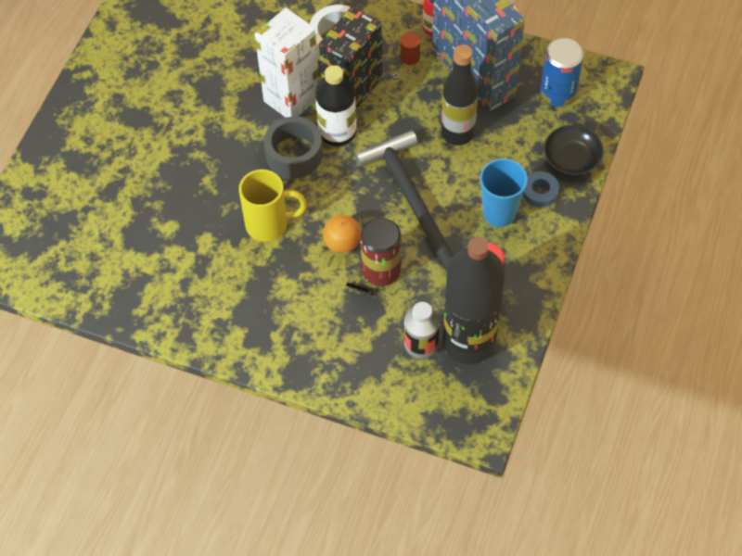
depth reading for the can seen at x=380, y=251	2.37 meters
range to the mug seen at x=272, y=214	2.45 meters
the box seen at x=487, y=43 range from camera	2.49 meters
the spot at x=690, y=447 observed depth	3.23 meters
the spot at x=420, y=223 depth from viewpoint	2.51 meters
